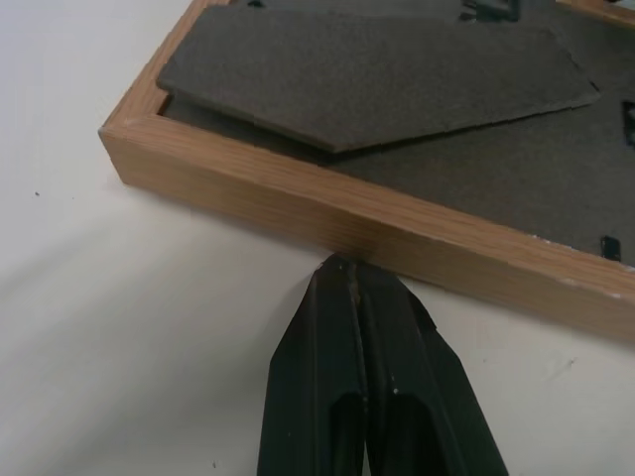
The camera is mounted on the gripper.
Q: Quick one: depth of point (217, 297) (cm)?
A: approximately 9.4 cm
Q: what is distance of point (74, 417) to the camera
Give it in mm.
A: approximately 82 mm
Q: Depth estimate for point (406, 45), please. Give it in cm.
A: approximately 10.8 cm
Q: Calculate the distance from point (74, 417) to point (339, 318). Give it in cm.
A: approximately 6.2 cm
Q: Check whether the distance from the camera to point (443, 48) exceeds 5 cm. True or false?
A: true
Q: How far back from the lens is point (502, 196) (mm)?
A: approximately 95 mm
